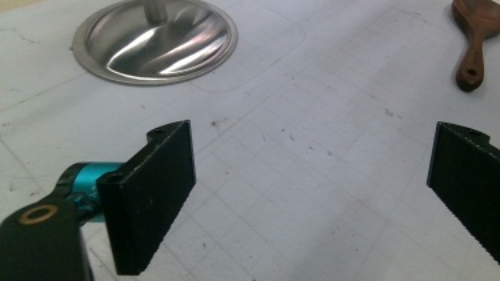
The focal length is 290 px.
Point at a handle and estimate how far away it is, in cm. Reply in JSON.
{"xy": [470, 73], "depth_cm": 28.7}
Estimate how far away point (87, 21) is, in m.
0.28
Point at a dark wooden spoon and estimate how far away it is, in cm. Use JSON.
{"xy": [482, 17], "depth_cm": 35.7}
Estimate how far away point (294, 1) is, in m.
0.35
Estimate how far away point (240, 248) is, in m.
0.16
